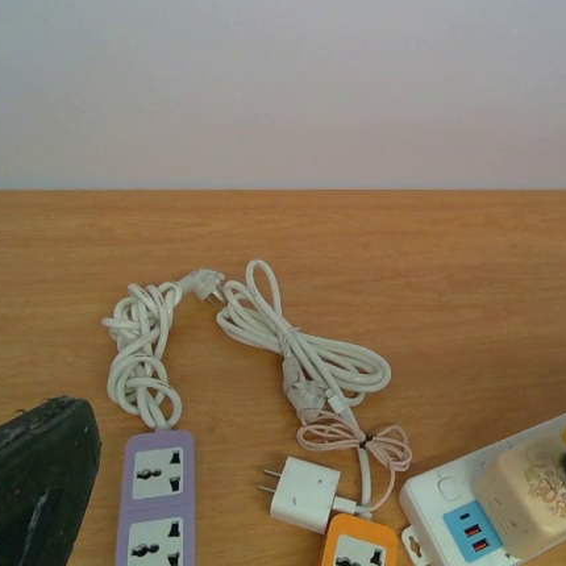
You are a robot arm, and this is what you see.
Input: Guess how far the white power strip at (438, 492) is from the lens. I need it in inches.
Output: It's about 15.0 inches away.
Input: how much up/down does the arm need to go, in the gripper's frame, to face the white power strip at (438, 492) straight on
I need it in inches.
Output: Offset is 10.2 inches down.
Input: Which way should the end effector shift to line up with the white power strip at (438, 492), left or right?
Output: The answer is right.
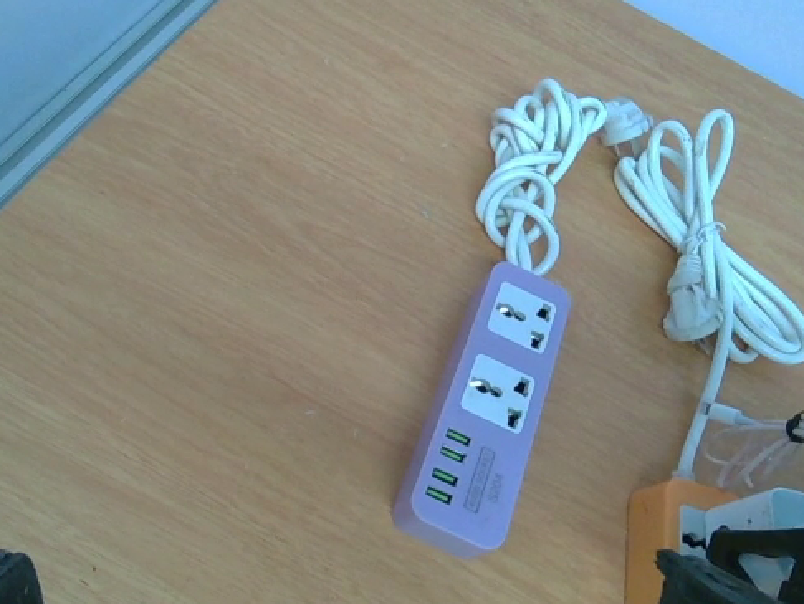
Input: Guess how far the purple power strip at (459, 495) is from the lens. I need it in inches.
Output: It's about 12.0 inches away.
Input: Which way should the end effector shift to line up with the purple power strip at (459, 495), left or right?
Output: The answer is right.
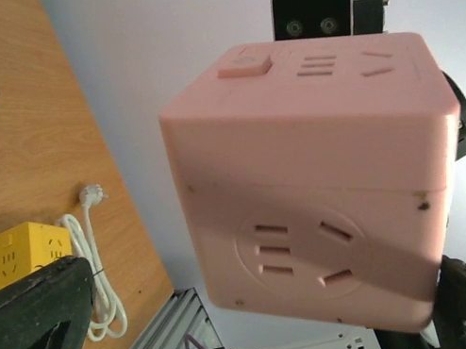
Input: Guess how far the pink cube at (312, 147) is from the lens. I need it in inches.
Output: It's about 2.8 inches away.
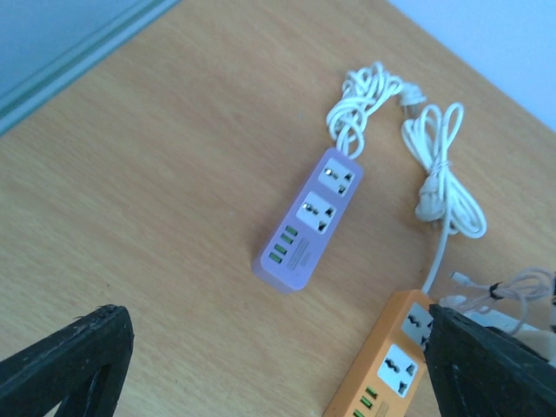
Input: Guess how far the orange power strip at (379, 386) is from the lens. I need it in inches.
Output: It's about 11.7 inches away.
